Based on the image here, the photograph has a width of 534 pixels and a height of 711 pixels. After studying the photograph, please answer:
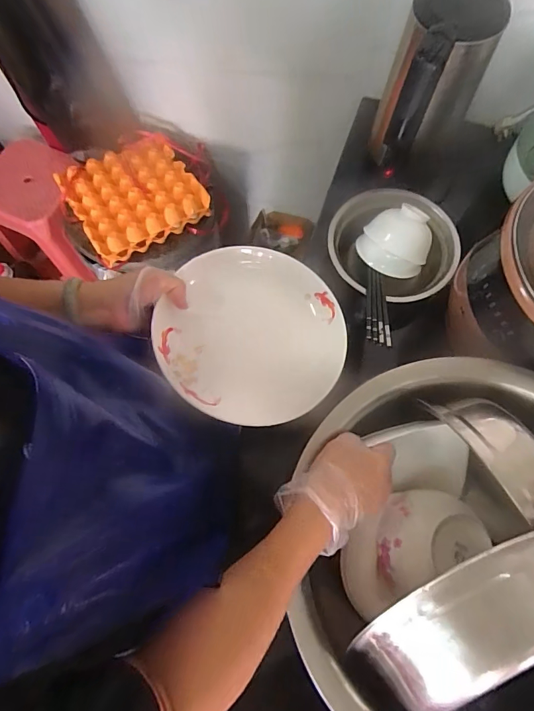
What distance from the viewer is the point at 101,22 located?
95.0cm

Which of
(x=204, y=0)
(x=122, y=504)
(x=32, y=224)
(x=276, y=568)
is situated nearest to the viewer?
(x=122, y=504)

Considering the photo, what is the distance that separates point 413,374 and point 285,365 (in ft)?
0.52

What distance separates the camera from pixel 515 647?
34.5 cm

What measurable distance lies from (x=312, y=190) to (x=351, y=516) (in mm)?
1008

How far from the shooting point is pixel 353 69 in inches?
32.24

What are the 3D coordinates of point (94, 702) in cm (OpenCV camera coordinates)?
(-9.9, 19.9, 23.7)

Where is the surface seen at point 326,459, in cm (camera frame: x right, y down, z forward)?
(6.1, 10.7, 42.2)

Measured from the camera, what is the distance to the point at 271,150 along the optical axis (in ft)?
3.65

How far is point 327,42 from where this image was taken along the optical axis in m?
0.80

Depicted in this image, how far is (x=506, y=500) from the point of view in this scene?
1.704 feet

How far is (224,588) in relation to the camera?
0.36 metres

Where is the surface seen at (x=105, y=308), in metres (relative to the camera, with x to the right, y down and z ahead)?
(-0.178, -0.052, 0.456)

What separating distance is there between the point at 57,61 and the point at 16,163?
1.600ft

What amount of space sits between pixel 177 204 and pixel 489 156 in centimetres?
69.4

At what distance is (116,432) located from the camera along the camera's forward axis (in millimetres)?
294

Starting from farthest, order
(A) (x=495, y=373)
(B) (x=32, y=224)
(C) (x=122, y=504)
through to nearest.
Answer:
(B) (x=32, y=224) > (A) (x=495, y=373) > (C) (x=122, y=504)

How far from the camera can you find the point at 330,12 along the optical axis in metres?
0.76

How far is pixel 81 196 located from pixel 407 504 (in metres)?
1.03

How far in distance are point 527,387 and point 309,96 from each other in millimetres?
771

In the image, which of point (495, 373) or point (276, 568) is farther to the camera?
point (495, 373)

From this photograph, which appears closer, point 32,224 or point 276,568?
point 276,568

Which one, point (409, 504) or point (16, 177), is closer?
point (409, 504)
